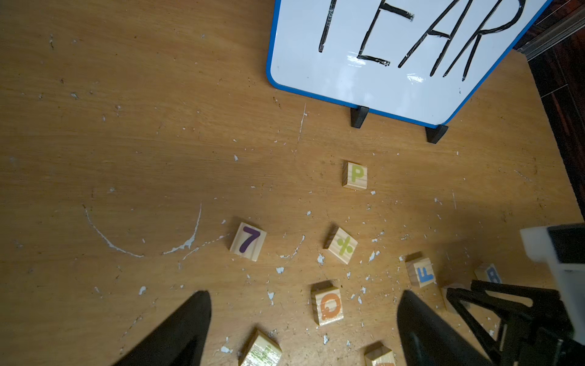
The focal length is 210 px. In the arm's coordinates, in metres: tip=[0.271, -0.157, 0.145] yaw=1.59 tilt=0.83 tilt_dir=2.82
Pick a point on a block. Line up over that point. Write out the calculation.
Block: at (248, 239)
Going straight down, the gripper lands at: (252, 272)
Error right in the image ≈ -0.007 m
Error up in the image ≈ 0.031 m
Image right, in the arm's axes = (cos(yaw), sin(yaw)) = (cos(1.59), sin(1.59)) = (-0.019, 1.000)
Image up, in the arm's axes = (-sin(yaw), cos(yaw)) = (-1.000, -0.019)
Move = error right × image right + error up × image up = -0.007 × (-0.019, 1.000) + 0.031 × (-1.000, -0.019) = (-0.031, -0.008) m
New position = tip + move = (0.271, -0.157) + (-0.031, -0.008) = (0.240, -0.165) m
Distance to move = √((-0.031)² + (-0.008)²) = 0.032 m
Lined up to begin with (within 0.02 m)? 0.032 ≥ 0.02, so no
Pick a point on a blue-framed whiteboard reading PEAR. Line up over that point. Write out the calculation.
Blue-framed whiteboard reading PEAR: at (401, 57)
Going straight down, the gripper lands at: (252, 272)
Error right in the image ≈ 0.160 m
Error up in the image ≈ 0.239 m
Image right, in the arm's axes = (cos(yaw), sin(yaw)) = (cos(1.59), sin(1.59)) = (-0.019, 1.000)
Image up, in the arm's axes = (-sin(yaw), cos(yaw)) = (-1.000, -0.019)
Move = error right × image right + error up × image up = 0.160 × (-0.019, 1.000) + 0.239 × (-1.000, -0.019) = (-0.242, 0.155) m
New position = tip + move = (0.271, -0.157) + (-0.242, 0.155) = (0.029, -0.002) m
Distance to move = √((-0.242)² + 0.155²) = 0.287 m
Lined up to begin with (within 0.02 m)? 0.287 ≥ 0.02, so no
